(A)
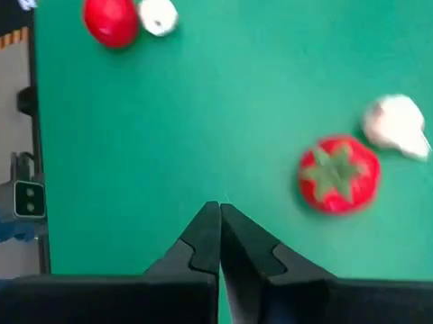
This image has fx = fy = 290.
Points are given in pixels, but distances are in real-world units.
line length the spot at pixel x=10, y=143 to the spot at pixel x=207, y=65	150 cm
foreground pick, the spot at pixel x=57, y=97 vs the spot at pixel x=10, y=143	the spot at pixel x=57, y=97
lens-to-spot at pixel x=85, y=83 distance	38 cm
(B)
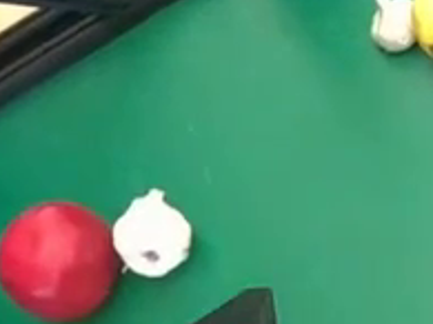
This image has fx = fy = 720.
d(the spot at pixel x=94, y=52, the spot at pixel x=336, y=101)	25 cm
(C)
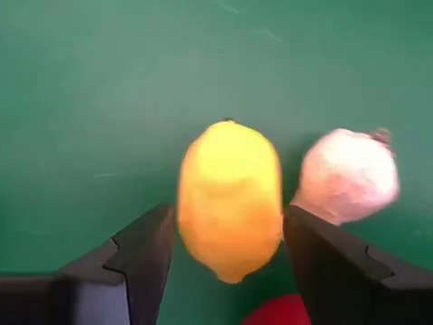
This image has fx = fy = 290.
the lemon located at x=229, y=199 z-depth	11 cm
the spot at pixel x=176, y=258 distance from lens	16 cm
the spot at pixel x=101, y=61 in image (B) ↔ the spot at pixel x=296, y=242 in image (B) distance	27 cm
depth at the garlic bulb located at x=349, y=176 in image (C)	12 cm
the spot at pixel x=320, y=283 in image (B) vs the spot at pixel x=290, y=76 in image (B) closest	the spot at pixel x=320, y=283 in image (B)
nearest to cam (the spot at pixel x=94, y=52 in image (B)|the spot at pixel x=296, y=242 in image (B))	the spot at pixel x=296, y=242 in image (B)
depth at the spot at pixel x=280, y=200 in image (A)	30 cm
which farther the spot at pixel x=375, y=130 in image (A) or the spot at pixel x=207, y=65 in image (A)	the spot at pixel x=207, y=65 in image (A)
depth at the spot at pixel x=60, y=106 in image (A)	38 cm
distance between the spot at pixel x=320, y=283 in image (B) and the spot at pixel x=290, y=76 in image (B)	16 cm
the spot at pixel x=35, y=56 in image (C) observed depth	16 cm
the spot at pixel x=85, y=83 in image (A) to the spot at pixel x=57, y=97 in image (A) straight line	5 cm
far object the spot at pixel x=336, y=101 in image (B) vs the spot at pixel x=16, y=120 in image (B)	the spot at pixel x=16, y=120 in image (B)
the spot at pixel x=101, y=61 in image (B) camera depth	61 cm
